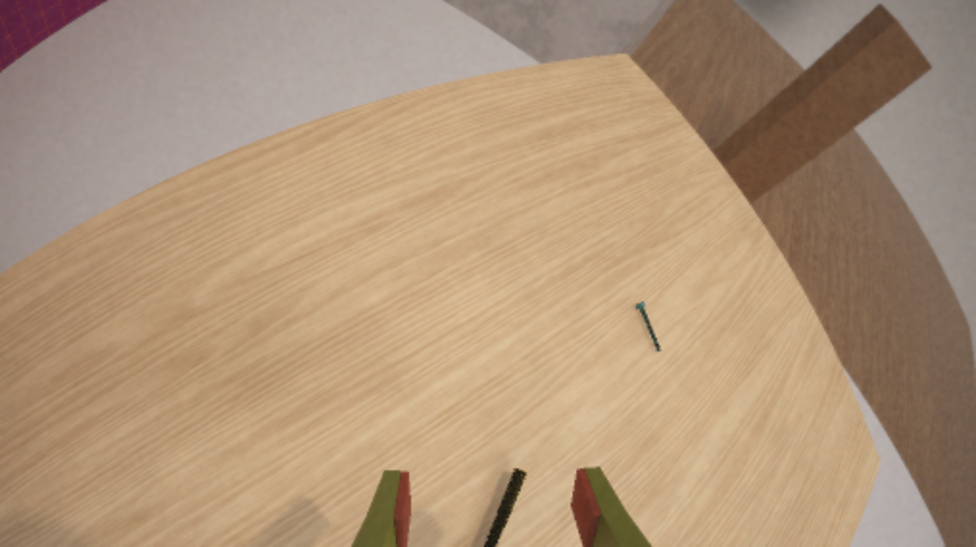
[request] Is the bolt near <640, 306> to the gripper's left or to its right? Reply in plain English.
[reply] From what I can see, right.
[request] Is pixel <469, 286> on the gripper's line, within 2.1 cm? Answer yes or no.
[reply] no
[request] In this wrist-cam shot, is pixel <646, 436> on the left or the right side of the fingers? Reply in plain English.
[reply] Looks like right.
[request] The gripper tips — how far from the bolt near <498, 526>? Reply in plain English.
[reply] Roughly 5.1 cm.
